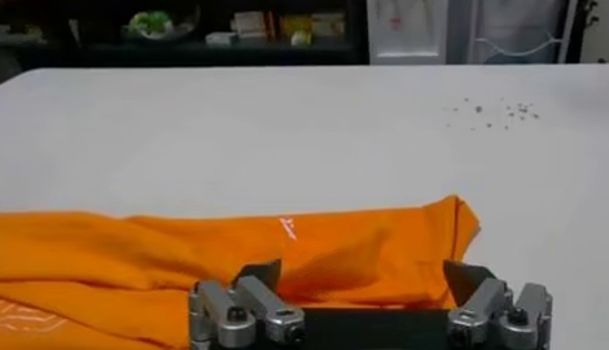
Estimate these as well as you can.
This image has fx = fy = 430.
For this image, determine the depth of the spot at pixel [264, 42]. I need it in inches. 76.1 in
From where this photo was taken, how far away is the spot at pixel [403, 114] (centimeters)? 55.2 cm
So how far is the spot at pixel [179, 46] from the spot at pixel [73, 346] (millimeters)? 1872 mm
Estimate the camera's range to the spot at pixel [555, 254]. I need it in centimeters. 33.3 cm
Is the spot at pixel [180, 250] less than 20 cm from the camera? no
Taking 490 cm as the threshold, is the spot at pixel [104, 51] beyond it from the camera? no
